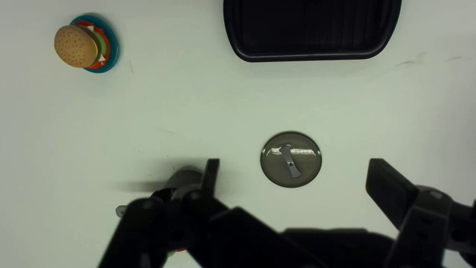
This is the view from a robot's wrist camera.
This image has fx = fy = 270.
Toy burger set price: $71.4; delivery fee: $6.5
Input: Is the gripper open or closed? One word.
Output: Open
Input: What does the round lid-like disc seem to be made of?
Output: Glass or clear plastic
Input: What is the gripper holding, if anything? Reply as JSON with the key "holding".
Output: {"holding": null}
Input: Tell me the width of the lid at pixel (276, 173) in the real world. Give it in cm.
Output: Around 11.4 cm across.
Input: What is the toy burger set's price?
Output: $71.4
